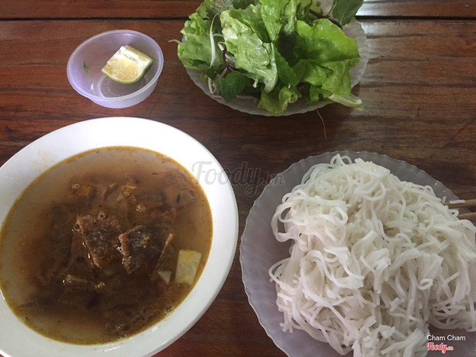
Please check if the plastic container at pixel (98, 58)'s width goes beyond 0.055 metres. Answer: yep
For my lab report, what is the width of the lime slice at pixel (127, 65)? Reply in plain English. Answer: A grasp on the lime slice at pixel (127, 65) requires a jaw opening of about 0.032 metres.
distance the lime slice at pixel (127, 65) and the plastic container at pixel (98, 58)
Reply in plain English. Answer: Taking depth into account, the lime slice at pixel (127, 65) and the plastic container at pixel (98, 58) are 0.037 metres apart.
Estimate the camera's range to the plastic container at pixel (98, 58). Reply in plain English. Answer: The distance from the camera to the plastic container at pixel (98, 58) comes out to 0.359 metres.
